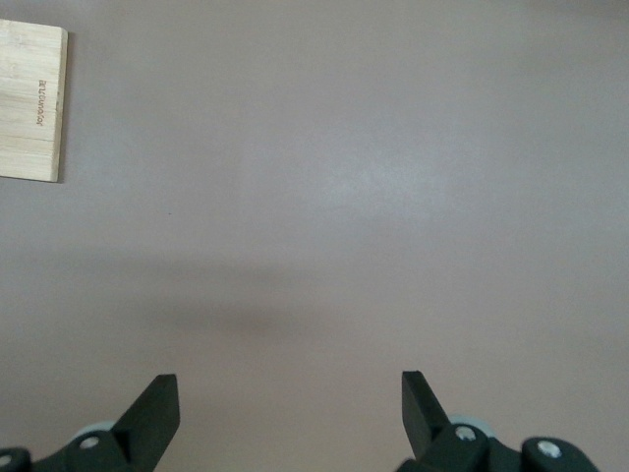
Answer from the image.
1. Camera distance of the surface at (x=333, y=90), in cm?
about 60.8 cm
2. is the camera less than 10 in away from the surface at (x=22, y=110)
nope
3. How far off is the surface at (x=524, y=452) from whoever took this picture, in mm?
about 98 mm
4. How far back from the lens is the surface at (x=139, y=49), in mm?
about 601 mm
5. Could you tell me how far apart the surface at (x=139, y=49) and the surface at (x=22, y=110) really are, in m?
about 0.204 m
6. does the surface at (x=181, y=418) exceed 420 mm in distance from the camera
yep
